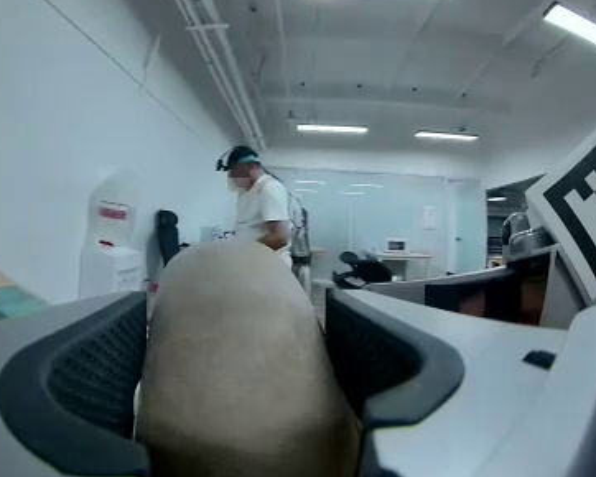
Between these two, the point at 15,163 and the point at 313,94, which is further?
the point at 313,94

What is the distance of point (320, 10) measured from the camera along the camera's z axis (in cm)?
255.7

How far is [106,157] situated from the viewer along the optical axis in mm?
1384

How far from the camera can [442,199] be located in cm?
562.3

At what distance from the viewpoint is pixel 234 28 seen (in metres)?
2.606

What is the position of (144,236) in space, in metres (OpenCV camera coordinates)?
(-1.414, 0.034, 2.069)

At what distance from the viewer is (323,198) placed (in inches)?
220.63

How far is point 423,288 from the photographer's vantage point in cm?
14.5

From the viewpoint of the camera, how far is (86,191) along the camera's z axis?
1.272 m

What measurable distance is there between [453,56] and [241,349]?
5.299 meters

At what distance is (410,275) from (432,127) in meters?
3.556

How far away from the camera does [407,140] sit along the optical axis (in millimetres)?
5510

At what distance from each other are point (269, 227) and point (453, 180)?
5769mm

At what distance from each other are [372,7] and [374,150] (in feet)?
10.749

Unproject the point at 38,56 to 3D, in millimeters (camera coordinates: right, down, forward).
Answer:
(-1341, -890, 623)

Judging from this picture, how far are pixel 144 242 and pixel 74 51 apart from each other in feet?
5.614

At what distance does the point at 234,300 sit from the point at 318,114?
6.016 metres

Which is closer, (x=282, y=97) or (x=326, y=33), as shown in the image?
(x=326, y=33)

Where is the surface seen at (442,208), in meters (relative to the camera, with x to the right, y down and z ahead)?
(3.332, -0.566, 5.625)

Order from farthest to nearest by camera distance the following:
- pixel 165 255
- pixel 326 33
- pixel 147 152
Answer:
pixel 326 33, pixel 165 255, pixel 147 152

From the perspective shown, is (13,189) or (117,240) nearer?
(13,189)

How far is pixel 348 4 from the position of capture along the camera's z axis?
2.450 meters

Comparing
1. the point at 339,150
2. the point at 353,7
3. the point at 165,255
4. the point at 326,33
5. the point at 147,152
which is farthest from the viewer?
the point at 339,150
